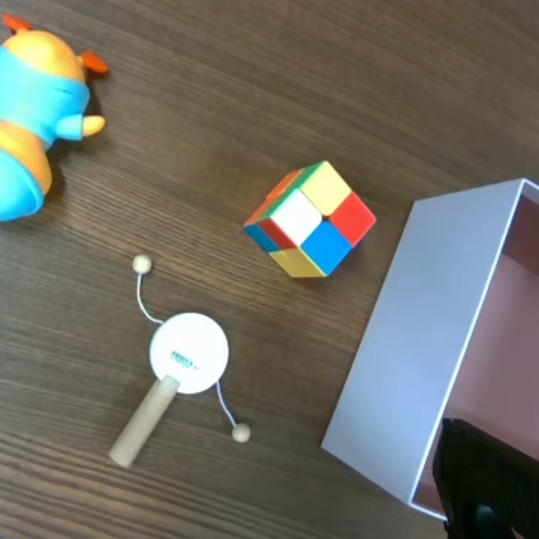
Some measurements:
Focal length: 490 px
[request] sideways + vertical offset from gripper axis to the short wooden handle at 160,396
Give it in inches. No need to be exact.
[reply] left by 1 and down by 5
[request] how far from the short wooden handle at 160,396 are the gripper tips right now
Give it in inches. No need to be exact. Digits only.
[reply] 8
